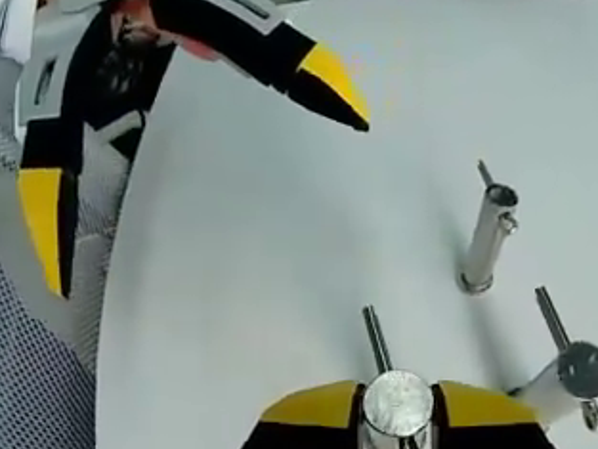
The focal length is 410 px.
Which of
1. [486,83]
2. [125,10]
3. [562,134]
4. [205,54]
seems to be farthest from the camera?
[486,83]

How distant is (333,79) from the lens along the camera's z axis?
188 mm

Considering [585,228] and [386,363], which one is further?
[585,228]

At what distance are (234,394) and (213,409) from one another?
0.013 m

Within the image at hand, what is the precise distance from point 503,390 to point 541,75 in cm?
28.4

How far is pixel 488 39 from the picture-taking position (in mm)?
347

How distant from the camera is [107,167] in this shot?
0.282m

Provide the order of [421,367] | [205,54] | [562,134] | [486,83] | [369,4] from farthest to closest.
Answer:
[369,4], [486,83], [562,134], [205,54], [421,367]

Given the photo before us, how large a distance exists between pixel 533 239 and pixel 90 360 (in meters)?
0.275

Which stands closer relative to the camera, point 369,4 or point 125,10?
point 125,10

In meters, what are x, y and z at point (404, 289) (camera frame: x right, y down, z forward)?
(0.051, 0.032, 0.192)

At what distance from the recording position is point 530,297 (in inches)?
6.88

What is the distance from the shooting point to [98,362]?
0.627 feet

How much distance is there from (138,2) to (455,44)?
29.4 cm

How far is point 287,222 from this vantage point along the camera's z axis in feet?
0.761

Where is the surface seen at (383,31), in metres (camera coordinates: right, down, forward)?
(0.080, -0.198, 0.375)

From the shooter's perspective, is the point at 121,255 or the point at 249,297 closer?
the point at 249,297

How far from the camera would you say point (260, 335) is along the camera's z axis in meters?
0.189

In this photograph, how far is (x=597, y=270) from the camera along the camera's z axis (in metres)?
0.174

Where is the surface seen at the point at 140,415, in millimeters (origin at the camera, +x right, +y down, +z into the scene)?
(-80, 91, 170)

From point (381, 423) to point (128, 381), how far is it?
14.2 centimetres

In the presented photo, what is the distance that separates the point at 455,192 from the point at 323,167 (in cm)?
8.4

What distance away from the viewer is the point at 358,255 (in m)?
0.210
